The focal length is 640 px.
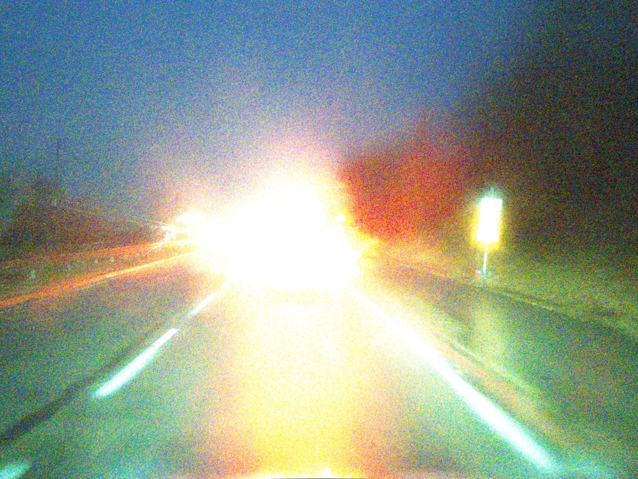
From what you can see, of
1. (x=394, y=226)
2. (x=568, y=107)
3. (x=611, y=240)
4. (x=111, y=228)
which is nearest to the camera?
(x=611, y=240)

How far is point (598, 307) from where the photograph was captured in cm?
1245

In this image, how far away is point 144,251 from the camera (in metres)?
29.7

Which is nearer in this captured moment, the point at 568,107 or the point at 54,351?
the point at 54,351

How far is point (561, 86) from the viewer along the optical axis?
2024 cm

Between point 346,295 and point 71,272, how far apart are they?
8451 mm

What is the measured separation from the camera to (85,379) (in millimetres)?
6383

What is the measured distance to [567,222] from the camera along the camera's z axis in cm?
1947

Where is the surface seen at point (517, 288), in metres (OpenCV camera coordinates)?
(5.23, 1.23, 17.00)

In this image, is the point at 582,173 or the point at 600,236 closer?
the point at 600,236

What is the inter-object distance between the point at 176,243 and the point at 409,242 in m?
15.5

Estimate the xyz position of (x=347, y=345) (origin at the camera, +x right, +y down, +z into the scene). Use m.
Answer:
(0.37, 1.31, 8.37)

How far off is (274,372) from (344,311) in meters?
4.98

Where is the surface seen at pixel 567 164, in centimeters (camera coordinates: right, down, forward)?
(755, -217, 1958)

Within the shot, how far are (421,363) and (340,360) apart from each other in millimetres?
927

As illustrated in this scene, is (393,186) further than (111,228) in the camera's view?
No

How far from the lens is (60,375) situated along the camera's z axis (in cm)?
658

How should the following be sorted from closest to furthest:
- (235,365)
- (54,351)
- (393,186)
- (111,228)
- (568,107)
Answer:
(235,365) < (54,351) < (568,107) < (393,186) < (111,228)

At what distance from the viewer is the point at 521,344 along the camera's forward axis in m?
7.95

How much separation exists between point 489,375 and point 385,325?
3.55m

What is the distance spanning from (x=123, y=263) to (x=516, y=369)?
1781 centimetres

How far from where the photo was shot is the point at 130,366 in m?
6.85

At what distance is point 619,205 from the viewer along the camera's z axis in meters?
17.6
